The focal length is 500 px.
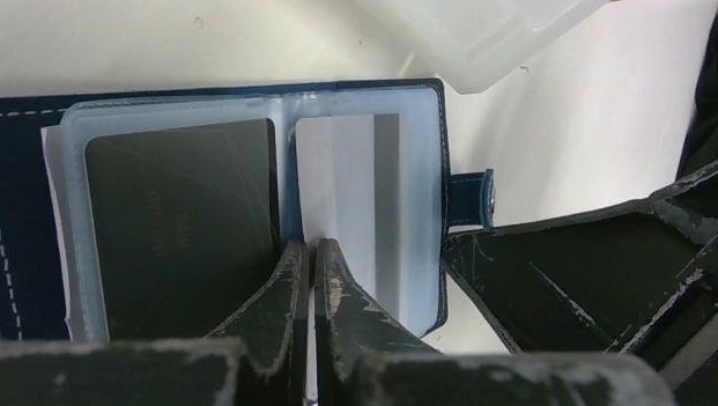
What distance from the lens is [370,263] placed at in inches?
6.78

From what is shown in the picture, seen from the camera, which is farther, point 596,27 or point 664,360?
point 596,27

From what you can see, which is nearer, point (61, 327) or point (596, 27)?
point (61, 327)

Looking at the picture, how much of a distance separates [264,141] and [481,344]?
0.17 meters

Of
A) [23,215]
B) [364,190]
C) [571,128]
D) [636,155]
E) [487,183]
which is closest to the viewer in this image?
[23,215]

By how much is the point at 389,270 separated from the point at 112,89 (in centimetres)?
10.9

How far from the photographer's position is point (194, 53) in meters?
0.12

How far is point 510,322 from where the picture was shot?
0.17 metres

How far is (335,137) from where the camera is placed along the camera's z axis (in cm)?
15.5

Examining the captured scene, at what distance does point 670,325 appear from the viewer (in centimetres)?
13.3

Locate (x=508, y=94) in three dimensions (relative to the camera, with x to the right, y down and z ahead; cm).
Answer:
(7.1, -5.2, 24.4)

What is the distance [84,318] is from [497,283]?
0.13 metres

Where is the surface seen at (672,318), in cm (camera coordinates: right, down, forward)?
(7.9, 2.9, 13.3)

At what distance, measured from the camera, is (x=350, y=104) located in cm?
15.8

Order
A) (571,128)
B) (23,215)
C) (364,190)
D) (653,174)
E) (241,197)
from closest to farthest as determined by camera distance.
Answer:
(23,215) → (241,197) → (364,190) → (571,128) → (653,174)

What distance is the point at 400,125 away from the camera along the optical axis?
0.18 m

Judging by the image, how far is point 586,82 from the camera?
1.028 ft

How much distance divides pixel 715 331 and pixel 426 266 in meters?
0.09

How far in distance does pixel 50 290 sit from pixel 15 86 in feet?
0.14

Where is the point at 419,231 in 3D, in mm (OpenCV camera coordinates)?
(22, 11, 188)

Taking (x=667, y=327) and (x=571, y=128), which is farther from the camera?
(x=571, y=128)

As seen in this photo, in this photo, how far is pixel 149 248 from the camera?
0.372 ft

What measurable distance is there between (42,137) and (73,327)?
4.2 centimetres
